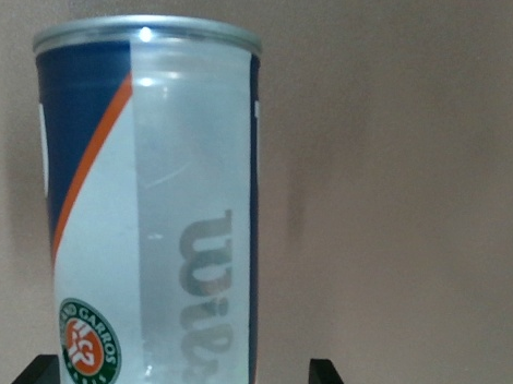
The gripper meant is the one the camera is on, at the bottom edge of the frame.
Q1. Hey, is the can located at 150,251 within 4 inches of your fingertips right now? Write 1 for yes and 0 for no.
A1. 1

